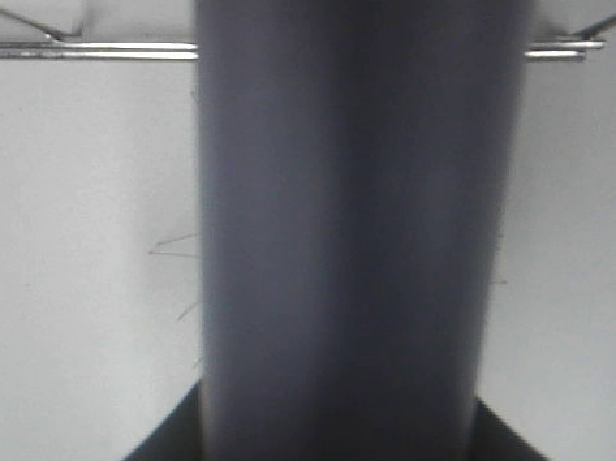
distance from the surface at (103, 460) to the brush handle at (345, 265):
0.12 metres
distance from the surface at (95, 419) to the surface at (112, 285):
0.03 metres
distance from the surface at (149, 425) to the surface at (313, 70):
0.12 metres
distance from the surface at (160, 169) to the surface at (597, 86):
0.09 metres
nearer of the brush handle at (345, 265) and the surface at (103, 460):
the brush handle at (345, 265)
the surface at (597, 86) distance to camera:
0.13 metres
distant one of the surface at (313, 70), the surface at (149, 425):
the surface at (149, 425)
